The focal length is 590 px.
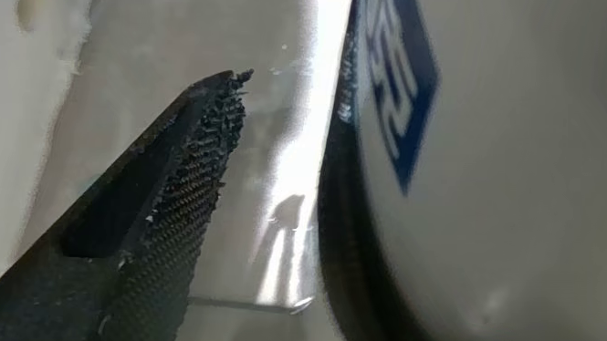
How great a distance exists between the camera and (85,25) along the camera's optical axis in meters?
0.281

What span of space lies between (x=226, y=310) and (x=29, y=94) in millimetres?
116

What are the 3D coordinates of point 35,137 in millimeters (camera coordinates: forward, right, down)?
(258, -107, -14)

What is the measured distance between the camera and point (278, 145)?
0.270 metres

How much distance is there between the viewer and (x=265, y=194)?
0.262 meters

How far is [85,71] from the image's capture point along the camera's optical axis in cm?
27.6

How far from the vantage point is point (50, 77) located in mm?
265

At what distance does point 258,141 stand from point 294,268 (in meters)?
0.059

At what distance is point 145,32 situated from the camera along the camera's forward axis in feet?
0.932

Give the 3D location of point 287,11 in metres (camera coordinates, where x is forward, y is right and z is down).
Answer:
(0.291, -0.007, -0.079)

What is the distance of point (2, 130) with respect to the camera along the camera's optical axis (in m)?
0.236

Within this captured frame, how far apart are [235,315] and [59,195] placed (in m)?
0.087

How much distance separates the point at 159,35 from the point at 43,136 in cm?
6.6

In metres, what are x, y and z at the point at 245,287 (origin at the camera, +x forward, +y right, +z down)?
(0.248, -0.022, 0.047)

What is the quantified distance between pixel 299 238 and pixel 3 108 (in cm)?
12.2

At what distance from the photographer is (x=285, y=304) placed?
0.801 ft

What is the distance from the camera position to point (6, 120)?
239mm
